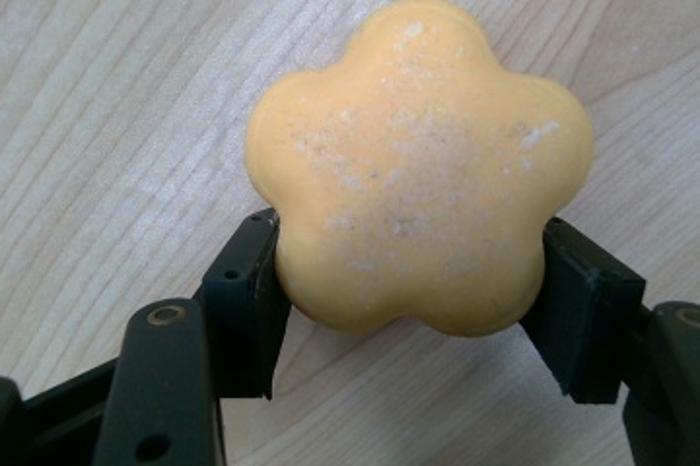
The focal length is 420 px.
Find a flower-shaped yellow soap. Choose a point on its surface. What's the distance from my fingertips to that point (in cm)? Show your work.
Where the fingertips would meet: pixel (396, 257), depth ~ 11.2 cm
Flower-shaped yellow soap: pixel (419, 150), depth ~ 6.9 cm
Ahead = object depth - fingertip depth = 6.9 - 11.2 = -4.3 cm
Right of the fingertips ~ 0.0 cm
Down from the fingertips ~ -2.0 cm
Total distance = sqrt(ahead**2 + right**2 + down**2) = sqrt((-4.3)**2 + 0.0**2 + (-2.0)**2) = 4.7 cm
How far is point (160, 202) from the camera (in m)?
0.112
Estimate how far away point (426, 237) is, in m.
0.072
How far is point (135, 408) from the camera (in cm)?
5.1
